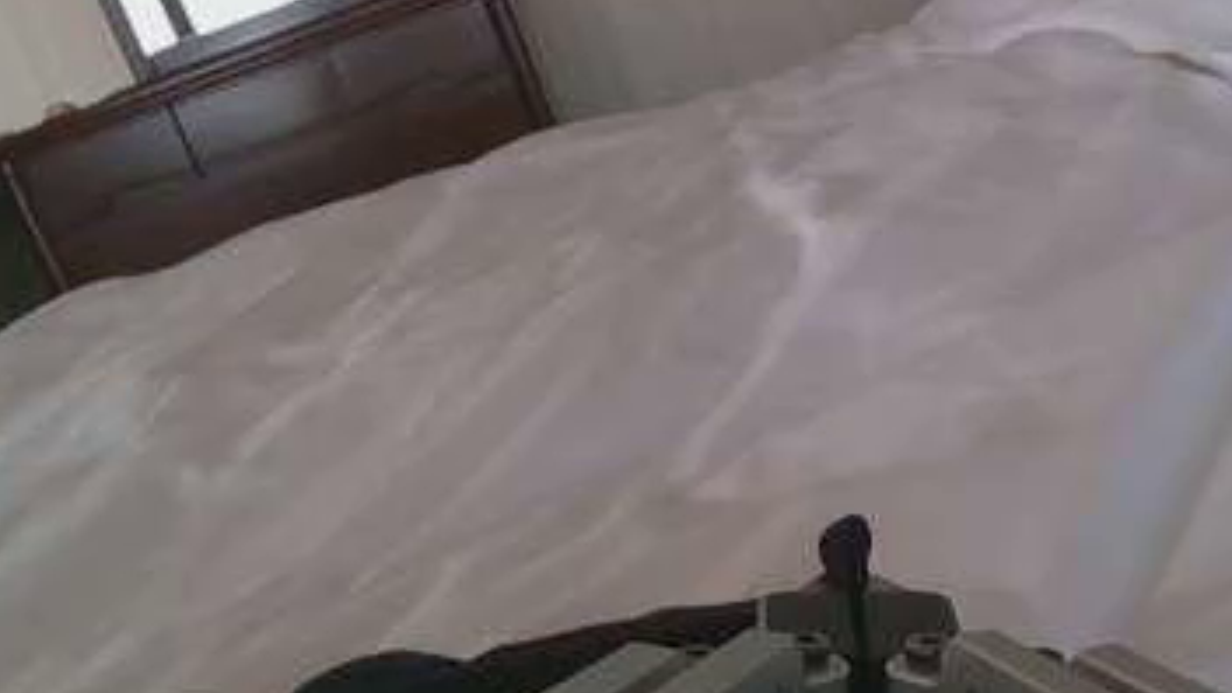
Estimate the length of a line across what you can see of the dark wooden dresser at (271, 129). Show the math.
Physical size ≈ 113.4 cm
Edges: (25, 216), (524, 42)
Apparent size = √((524 - 25)² + (216 - 42)²) = 528 px
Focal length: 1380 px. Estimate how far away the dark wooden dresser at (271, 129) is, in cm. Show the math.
Distance from the camera = focal length · physical size / apparent size = 1380 · 113.4 / 528 = 296.4 cm
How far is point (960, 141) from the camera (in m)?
0.742
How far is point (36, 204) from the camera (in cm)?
293.0
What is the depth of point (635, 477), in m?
0.483
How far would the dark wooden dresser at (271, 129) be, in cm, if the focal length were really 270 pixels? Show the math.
Distance from the camera = focal length · physical size / apparent size = 270 · 113.4 / 528 = 58.0 cm
